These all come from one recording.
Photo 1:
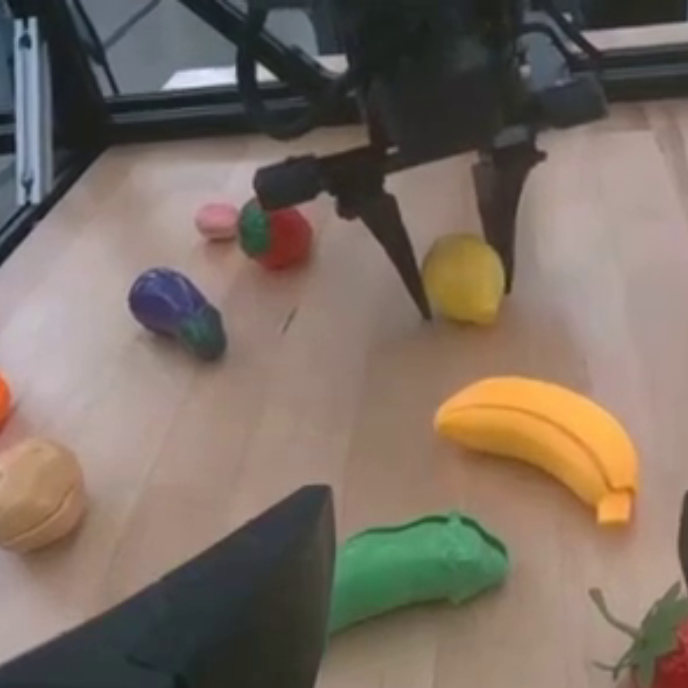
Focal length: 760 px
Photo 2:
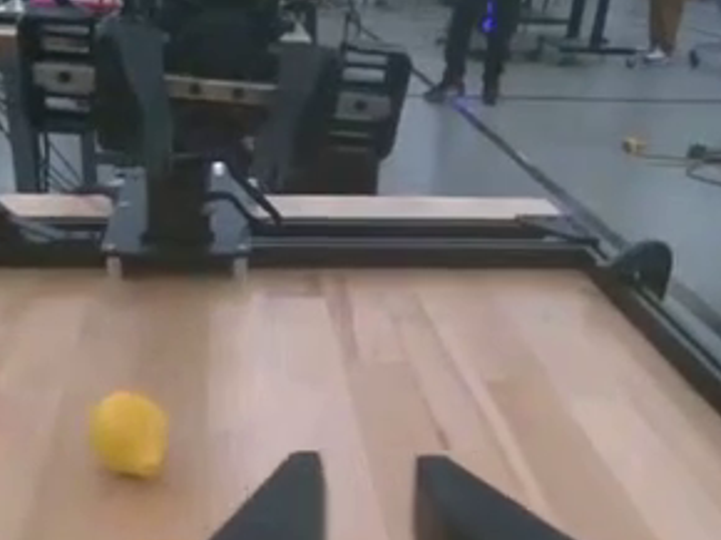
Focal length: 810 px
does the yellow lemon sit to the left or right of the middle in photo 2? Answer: Left
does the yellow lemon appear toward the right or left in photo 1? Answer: Right
